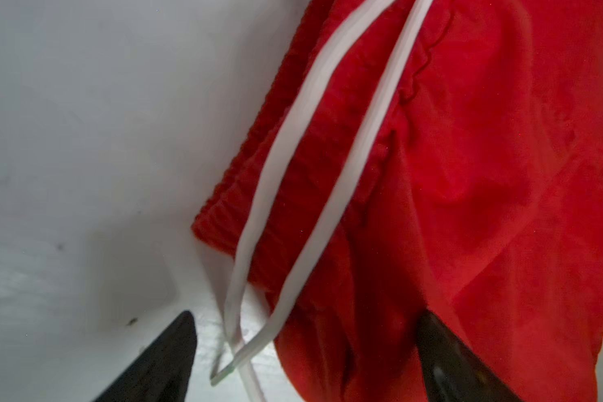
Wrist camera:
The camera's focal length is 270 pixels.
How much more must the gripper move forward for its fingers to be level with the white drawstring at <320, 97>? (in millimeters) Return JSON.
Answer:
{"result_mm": 31}
